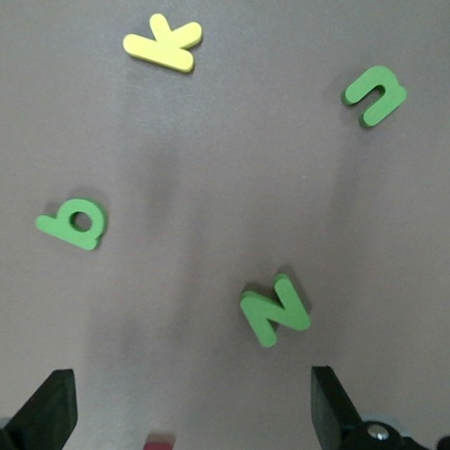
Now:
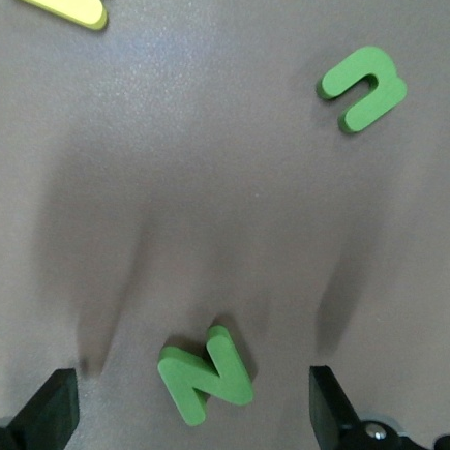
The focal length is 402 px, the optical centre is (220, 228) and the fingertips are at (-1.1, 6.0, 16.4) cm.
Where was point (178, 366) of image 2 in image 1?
[255, 303]
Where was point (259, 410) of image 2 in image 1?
[315, 334]
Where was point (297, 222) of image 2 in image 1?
[334, 195]
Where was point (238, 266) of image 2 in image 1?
[293, 229]
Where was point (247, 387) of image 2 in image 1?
[306, 317]
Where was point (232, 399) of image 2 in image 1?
[295, 326]
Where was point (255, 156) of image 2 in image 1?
[300, 149]
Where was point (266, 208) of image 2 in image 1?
[311, 186]
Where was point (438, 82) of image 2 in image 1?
[430, 85]
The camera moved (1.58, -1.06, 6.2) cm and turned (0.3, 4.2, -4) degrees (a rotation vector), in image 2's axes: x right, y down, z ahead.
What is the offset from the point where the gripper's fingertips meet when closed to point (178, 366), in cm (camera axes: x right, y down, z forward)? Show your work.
Same point in image 1: (255, 303)
Lens distortion: small
With the camera's turn undone = (255, 303) rotated by (-0.3, -4.2, 4) degrees = (220, 306)
Shift in y = 306 - 366 = -60 px
Pixels from centre = 306 - 228 = 78 px
Depth = (focal length · move down - pixels from centre · move ahead) / shift = (402 · (-1.06) - 78 · 6.2) / (-60) = (-426.12 - 483.6) / (-60) = -909.72 / (-60) = 15.2 cm
Right of the camera = (x - centre x) · depth / focal length = (178 - 220) · 15.2 / 402 = -1.6 cm
Down from the camera = (y - centre y) · depth / focal length = (366 - 228) · 15.2 / 402 = 5.2 cm
Offset = (right, down, depth) - fingertips = (-1.6, 5.2, 15.2) - (-1.1, 6.0, 16.4) = (-0.5, -0.8, -1.2) cm
Would the fingertips close on that exact spot? yes
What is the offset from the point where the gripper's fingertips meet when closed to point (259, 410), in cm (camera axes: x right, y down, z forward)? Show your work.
Same point in image 1: (315, 334)
Lens distortion: small
With the camera's turn undone = (315, 334) rotated by (-0.3, -4.2, 4) degrees = (277, 340)
Shift in y = 340 - 410 = -70 px
Pixels from centre = 340 - 228 = 112 px
Depth = (focal length · move down - pixels from centre · move ahead) / shift = (402 · (-1.06) - 112 · 6.2) / (-70) = (-426.12 - 694.4) / (-70) = -1120.52 / (-70) = 16.0 cm
Right of the camera = (x - centre x) · depth / focal length = (259 - 220) · 16.0 / 402 = 1.6 cm
Down from the camera = (y - centre y) · depth / focal length = (410 - 228) · 16.0 / 402 = 7.2 cm
Offset = (right, down, depth) - fingertips = (1.6, 7.2, 16.0) - (-1.1, 6.0, 16.4) = (2.7, 1.2, -0.4) cm
Would the fingertips close on that exact spot? maybe
